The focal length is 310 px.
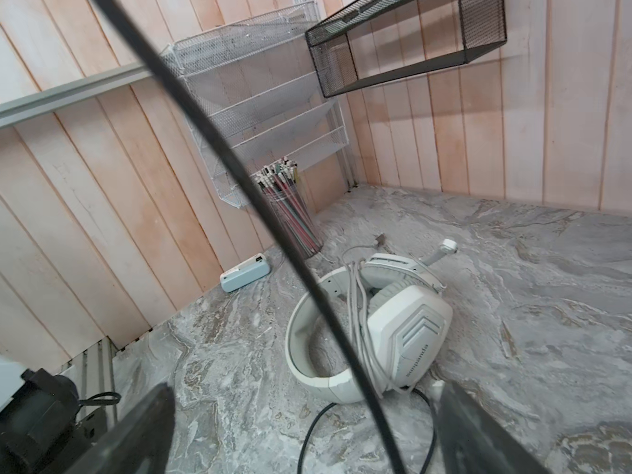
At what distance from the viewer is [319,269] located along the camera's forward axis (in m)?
0.61

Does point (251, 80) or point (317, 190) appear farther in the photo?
point (317, 190)

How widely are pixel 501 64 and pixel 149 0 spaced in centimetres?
67.3

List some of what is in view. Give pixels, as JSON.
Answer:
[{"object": "cable", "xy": [362, 383]}]

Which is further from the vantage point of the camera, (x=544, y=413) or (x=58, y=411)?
(x=58, y=411)

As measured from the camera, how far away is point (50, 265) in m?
0.59

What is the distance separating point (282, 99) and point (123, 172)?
0.37 metres

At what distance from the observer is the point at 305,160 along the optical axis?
0.70 metres

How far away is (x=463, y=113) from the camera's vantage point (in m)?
0.62

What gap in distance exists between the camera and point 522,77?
1.694ft

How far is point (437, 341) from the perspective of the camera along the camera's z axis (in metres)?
0.34

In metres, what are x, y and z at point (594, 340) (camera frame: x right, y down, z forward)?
(0.287, 0.099, 0.339)

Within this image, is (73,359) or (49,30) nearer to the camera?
(49,30)

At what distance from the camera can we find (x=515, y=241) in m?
0.50

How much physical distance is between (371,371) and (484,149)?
1.641ft

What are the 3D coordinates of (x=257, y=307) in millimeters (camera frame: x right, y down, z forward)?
(-109, 120, 577)

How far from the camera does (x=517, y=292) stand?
41.8 centimetres

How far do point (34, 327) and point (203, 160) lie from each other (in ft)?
1.47
